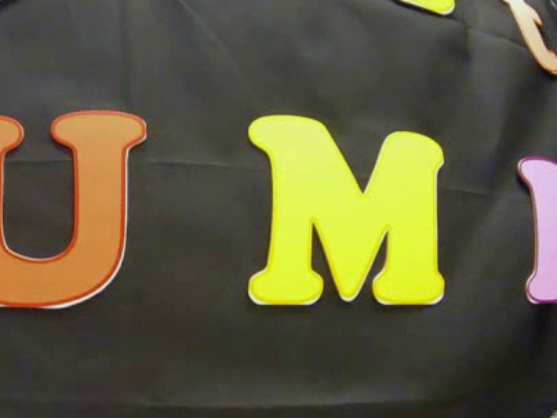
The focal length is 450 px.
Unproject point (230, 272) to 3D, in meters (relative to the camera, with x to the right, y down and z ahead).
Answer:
(-0.064, 0.096, 0.586)

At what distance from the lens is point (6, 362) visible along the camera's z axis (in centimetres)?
45.8

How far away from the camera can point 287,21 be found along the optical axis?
0.64m

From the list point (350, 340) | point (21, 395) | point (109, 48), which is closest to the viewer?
point (21, 395)

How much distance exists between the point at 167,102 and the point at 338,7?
0.36 metres

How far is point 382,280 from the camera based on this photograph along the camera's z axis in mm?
653

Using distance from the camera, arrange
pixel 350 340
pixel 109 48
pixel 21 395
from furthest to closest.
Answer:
pixel 350 340 > pixel 109 48 > pixel 21 395

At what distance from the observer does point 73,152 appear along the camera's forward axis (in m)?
0.53

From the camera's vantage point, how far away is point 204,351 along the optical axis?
56.4 centimetres

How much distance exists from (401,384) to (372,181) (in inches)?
13.64

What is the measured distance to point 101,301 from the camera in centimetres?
51.6

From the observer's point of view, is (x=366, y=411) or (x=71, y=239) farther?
(x=366, y=411)

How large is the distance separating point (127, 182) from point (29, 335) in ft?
0.87

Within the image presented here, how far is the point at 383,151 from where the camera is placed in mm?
663

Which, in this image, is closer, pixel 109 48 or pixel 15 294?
pixel 15 294

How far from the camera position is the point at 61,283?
49.8 cm

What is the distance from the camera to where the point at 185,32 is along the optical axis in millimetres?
589

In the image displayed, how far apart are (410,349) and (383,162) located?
1.027 ft

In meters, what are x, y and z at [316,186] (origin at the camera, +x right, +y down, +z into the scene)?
(0.056, -0.036, 0.633)

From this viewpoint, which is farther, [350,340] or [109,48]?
[350,340]

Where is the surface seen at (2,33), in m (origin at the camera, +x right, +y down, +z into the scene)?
(-0.348, -0.309, 0.503)

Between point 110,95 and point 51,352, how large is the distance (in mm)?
404

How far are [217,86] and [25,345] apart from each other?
1.585ft
